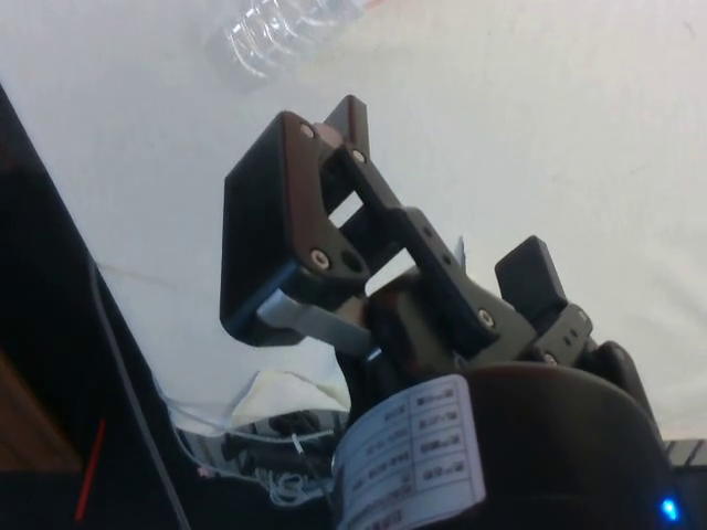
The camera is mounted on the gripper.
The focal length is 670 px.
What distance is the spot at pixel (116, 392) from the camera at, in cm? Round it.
121
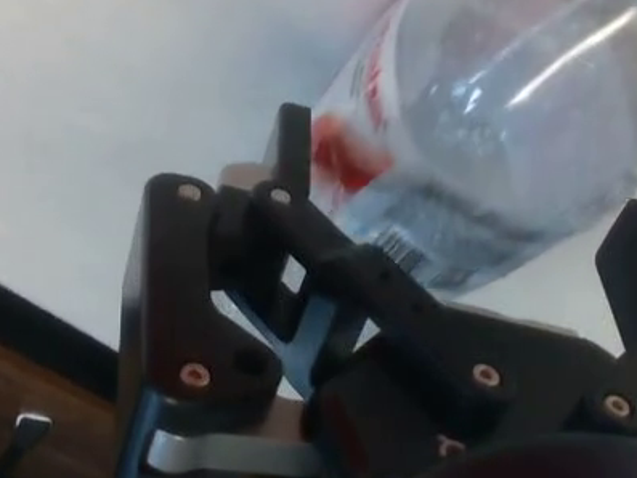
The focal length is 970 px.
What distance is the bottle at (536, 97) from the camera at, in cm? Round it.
19
